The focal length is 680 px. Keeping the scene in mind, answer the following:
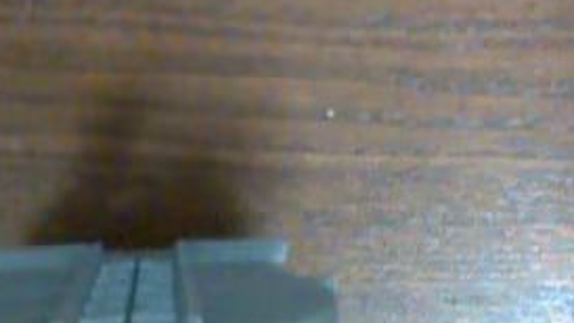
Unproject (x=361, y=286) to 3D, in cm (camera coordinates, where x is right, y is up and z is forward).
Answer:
(1.5, -2.5, 13.9)

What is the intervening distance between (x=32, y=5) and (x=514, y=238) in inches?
4.17

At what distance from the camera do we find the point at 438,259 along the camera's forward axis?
14.2 centimetres

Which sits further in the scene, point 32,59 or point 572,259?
point 572,259

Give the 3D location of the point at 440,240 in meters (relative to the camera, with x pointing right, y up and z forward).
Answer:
(0.031, -0.016, 0.142)

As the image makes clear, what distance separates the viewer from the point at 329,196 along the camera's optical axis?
137 mm

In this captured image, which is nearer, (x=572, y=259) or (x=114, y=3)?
(x=114, y=3)

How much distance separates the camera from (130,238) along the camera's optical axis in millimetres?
130

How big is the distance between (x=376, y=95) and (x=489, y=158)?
2.7 cm

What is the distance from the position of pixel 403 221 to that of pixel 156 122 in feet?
0.174

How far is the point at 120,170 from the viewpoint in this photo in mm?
129

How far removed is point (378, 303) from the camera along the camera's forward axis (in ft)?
0.460

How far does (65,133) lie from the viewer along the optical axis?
126mm

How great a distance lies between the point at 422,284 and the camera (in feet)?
0.464

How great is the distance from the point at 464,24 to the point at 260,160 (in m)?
0.048

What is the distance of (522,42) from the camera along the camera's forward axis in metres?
0.141

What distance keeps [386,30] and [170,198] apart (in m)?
0.053

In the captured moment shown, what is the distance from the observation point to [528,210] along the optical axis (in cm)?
14.5

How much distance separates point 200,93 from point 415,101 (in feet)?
0.140

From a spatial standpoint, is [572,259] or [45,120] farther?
[572,259]

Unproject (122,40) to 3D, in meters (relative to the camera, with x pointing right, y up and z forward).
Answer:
(-0.031, 0.023, 0.127)
